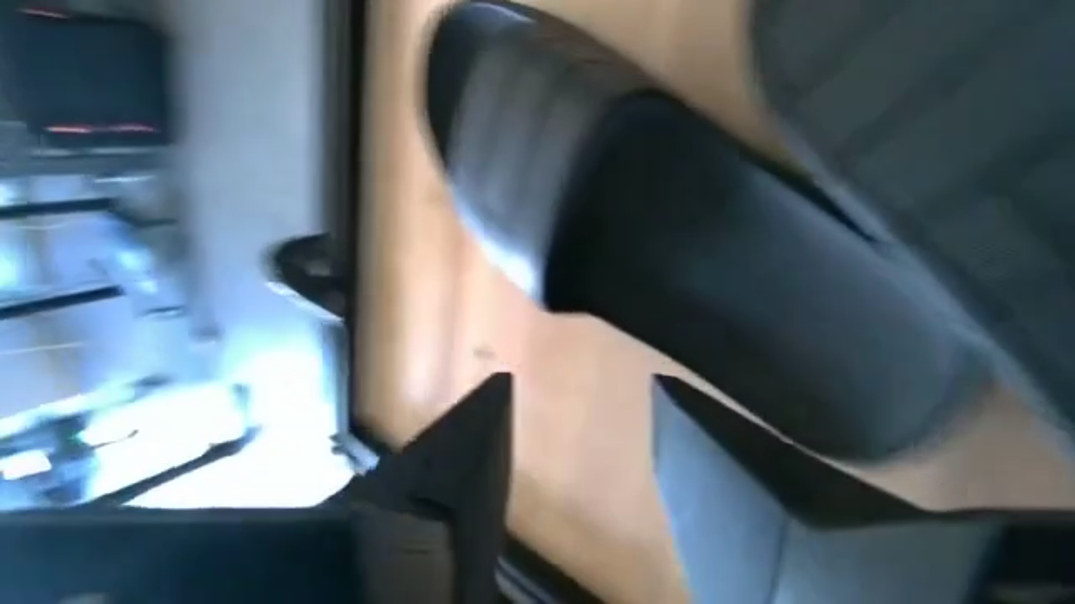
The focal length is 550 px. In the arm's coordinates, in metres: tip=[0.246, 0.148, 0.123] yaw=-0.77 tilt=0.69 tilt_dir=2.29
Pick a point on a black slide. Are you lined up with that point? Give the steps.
Black slide: pixel (758, 287)
Going straight down, the gripper lands at: (792, 276)
Error right in the picture ≈ -0.013 m
Error up in the picture ≈ -0.007 m
Picture right, in the arm's axes = (cos(yaw), sin(yaw)) = (cos(-0.77), sin(-0.77)) = (0.718, -0.696)
Picture up, in the arm's axes = (-sin(yaw), cos(yaw)) = (0.696, 0.718)
Move = error right × picture right + error up × picture up = -0.013 × (0.718, -0.696) + (-0.007) × (0.696, 0.718) = (-0.014, 0.004) m
New position = tip + move = (0.246, 0.148) + (-0.014, 0.004) = (0.232, 0.152) m
Distance to move = √((-0.014)² + 0.004²) = 0.015 m
Lined up (within 0.02 m)? 0.015 < 0.02, so yes
